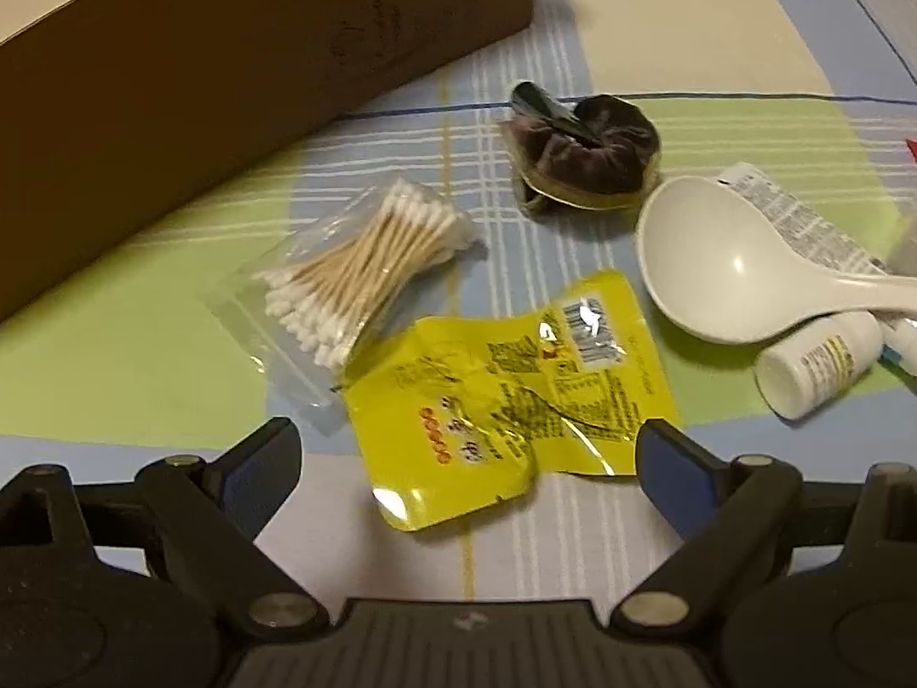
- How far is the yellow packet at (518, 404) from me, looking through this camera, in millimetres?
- ~201 millimetres
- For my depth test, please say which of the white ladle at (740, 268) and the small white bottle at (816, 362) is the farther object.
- The white ladle
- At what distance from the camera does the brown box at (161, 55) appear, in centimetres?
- ~21.1 centimetres
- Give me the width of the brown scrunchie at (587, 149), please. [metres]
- ~0.063 metres
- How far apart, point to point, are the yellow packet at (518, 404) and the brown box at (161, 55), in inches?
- ~7.2 inches
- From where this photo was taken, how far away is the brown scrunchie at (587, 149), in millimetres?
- ~239 millimetres
